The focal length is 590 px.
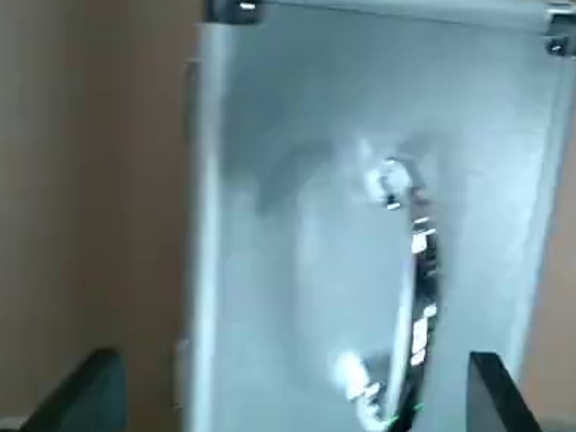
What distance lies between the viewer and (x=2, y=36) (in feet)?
1.130

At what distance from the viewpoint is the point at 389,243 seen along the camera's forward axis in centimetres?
23.6

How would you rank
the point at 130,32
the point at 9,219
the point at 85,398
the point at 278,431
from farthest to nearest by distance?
the point at 9,219
the point at 130,32
the point at 278,431
the point at 85,398

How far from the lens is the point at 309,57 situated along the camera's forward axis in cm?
20.4

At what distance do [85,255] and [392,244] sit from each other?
0.771ft

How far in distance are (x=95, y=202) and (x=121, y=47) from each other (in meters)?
0.100

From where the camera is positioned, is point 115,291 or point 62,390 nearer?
point 62,390

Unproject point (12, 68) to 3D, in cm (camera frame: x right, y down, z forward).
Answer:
(-16.3, -8.8, 35.1)

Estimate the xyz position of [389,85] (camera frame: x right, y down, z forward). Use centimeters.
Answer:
(3.8, -4.8, 21.1)

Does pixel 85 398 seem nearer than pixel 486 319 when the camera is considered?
Yes

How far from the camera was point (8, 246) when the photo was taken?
15.20 inches

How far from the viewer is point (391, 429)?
23.5cm

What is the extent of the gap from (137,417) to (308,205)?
0.282 meters

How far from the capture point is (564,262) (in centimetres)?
43.5

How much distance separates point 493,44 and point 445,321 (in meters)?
0.118

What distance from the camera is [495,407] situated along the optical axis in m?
0.119

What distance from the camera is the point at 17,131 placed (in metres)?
0.363

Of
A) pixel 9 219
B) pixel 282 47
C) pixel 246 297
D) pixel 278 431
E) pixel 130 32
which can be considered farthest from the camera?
pixel 9 219

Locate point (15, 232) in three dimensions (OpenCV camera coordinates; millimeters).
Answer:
(-172, 10, 384)

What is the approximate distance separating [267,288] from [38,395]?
26.2 cm

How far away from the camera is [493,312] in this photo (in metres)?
0.252

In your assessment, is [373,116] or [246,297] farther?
[246,297]
